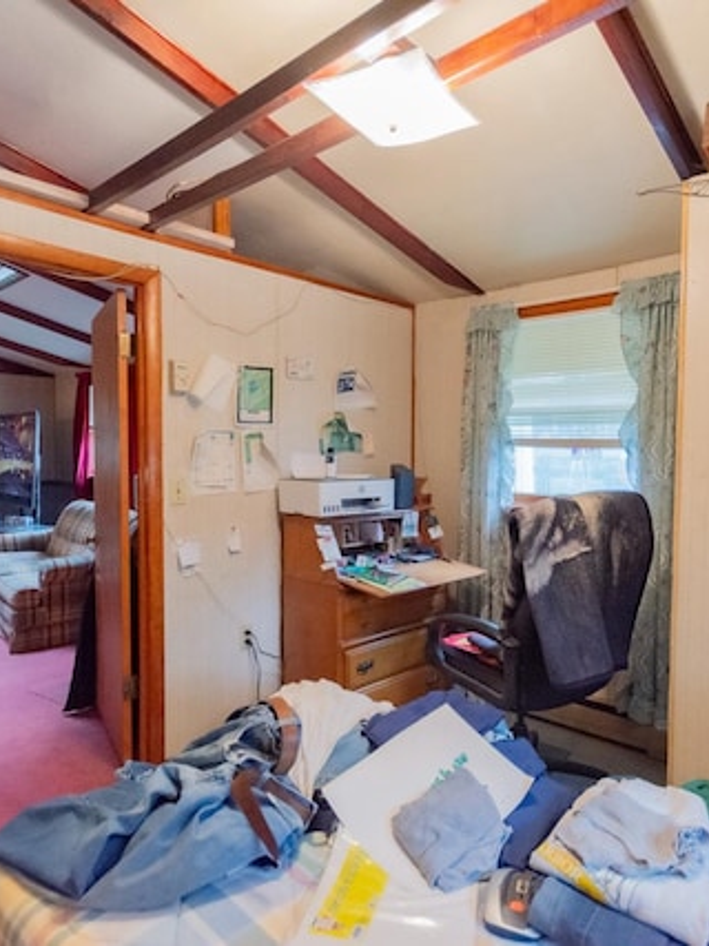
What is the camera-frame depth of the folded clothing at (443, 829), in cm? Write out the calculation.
Edges: (423, 792), (488, 876)
True size across the view ≈ 18.5 cm
Size in pixels = √((488 − 423)² + (876 − 792)²) = 106 px
Focal length ≈ 620 px
Distance from the camera = focal length × true size / size in pixels = 620 × 18.5 / 106 = 108.2 cm
